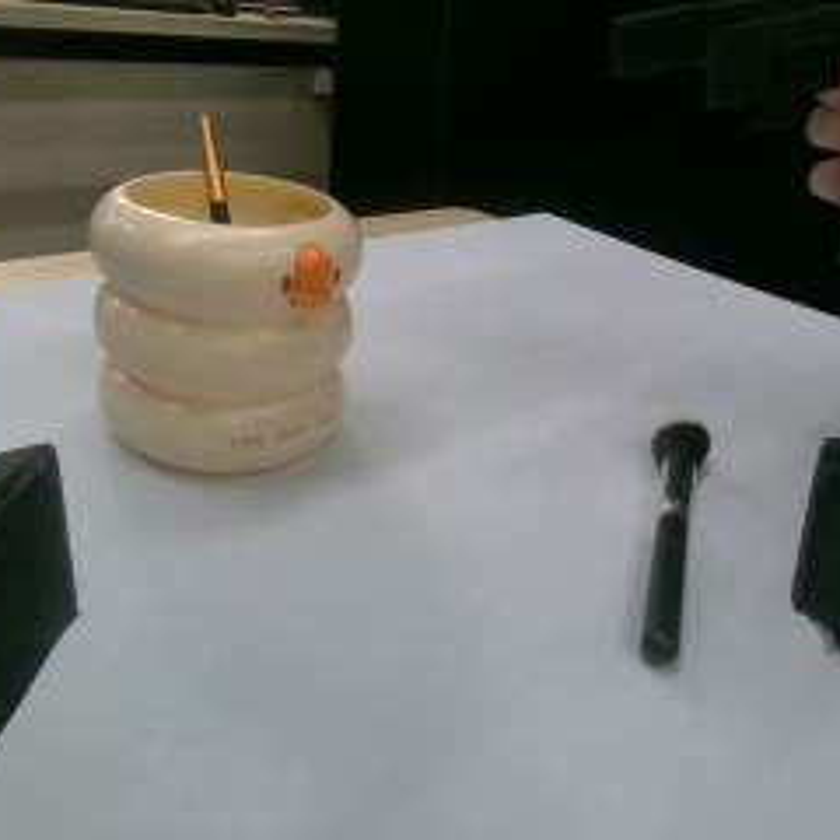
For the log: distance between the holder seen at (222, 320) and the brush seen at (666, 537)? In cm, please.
18.1cm.

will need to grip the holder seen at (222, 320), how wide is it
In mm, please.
96mm.

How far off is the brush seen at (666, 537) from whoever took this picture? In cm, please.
28.2cm.

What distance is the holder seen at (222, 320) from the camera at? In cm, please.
26.4cm.

